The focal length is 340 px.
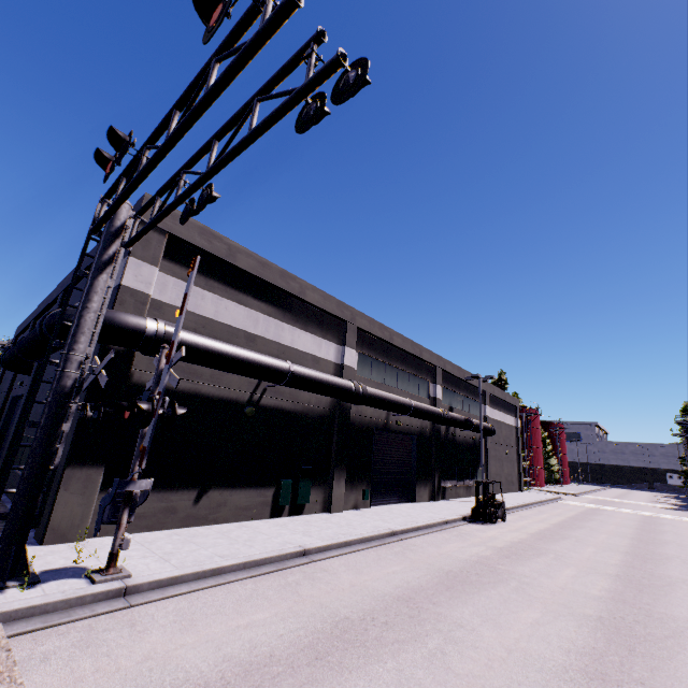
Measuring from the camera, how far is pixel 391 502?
843 inches

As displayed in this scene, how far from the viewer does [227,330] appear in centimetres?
1396

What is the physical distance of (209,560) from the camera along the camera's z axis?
8.89 m

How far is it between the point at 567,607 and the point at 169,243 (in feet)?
53.4

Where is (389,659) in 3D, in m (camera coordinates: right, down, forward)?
(0.77, 5.31, 5.79)

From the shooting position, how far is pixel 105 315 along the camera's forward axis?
9805 millimetres

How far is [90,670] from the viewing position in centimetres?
491

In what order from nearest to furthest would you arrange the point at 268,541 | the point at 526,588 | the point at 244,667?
1. the point at 244,667
2. the point at 526,588
3. the point at 268,541

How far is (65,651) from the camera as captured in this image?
5250mm

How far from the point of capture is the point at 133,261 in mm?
11398

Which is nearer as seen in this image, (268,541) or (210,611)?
(210,611)

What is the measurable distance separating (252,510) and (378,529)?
5.23 m

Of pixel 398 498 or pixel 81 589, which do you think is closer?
pixel 81 589

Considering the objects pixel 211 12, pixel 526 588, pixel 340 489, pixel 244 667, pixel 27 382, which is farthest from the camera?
pixel 27 382

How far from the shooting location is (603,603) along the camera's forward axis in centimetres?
909

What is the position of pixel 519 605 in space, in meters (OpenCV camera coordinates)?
(4.33, 6.44, 8.47)

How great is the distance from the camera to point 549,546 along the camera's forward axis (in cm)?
1505

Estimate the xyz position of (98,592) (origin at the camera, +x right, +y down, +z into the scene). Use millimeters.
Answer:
(-4773, 4835, 6684)

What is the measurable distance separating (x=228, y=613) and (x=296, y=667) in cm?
216

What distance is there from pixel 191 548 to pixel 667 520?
118 ft

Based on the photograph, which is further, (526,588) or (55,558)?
(526,588)

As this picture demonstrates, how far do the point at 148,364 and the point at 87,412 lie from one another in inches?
133

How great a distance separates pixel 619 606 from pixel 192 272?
46.3ft
